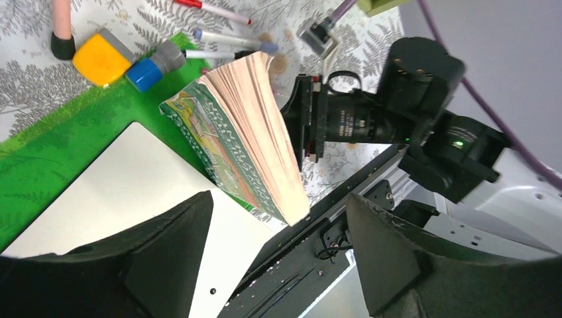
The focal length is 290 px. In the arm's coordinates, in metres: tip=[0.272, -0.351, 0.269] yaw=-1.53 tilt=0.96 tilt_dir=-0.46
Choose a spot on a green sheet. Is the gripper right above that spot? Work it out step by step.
Green sheet: at (44, 163)
Where the gripper would land: (167, 165)
Gap right in the picture ≈ -0.121 m
Gap up in the picture ≈ 0.006 m
Picture right, in the arm's axes = (cos(yaw), sin(yaw)) = (cos(-1.53), sin(-1.53)) = (0.041, -0.999)
Picture up, in the arm's axes = (-sin(yaw), cos(yaw)) = (0.999, 0.041)
Move = gap right × picture right + gap up × picture up = -0.121 × (0.041, -0.999) + 0.006 × (0.999, 0.041) = (0.001, 0.121) m
Target = tip + move = (0.272, -0.351) + (0.001, 0.121) = (0.273, -0.230) m
Distance to move = √(0.001² + 0.121²) = 0.121 m
Lined up (within 0.02 m)? 0.121 ≥ 0.02, so no
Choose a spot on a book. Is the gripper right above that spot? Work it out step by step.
Book: at (223, 110)
Where the gripper would land: (167, 165)
Gap right in the picture ≈ -0.003 m
Gap up in the picture ≈ 0.050 m
Picture right, in the arm's axes = (cos(yaw), sin(yaw)) = (cos(-1.53), sin(-1.53)) = (0.041, -0.999)
Picture up, in the arm's axes = (-sin(yaw), cos(yaw)) = (0.999, 0.041)
Move = gap right × picture right + gap up × picture up = -0.003 × (0.041, -0.999) + 0.050 × (0.999, 0.041) = (0.050, 0.005) m
Target = tip + move = (0.272, -0.351) + (0.050, 0.005) = (0.322, -0.346) m
Distance to move = √(0.050² + 0.005²) = 0.050 m
Lined up (within 0.02 m)? 0.050 ≥ 0.02, so no
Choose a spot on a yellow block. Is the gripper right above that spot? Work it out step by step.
Yellow block: at (100, 63)
Where the gripper would land: (167, 165)
Gap right in the picture ≈ -0.069 m
Gap up in the picture ≈ 0.111 m
Picture right, in the arm's axes = (cos(yaw), sin(yaw)) = (cos(-1.53), sin(-1.53)) = (0.041, -0.999)
Picture up, in the arm's axes = (-sin(yaw), cos(yaw)) = (0.999, 0.041)
Move = gap right × picture right + gap up × picture up = -0.069 × (0.041, -0.999) + 0.111 × (0.999, 0.041) = (0.108, 0.073) m
Target = tip + move = (0.272, -0.351) + (0.108, 0.073) = (0.380, -0.278) m
Distance to move = √(0.108² + 0.073²) = 0.130 m
Lined up (within 0.02 m)? 0.130 ≥ 0.02, so no
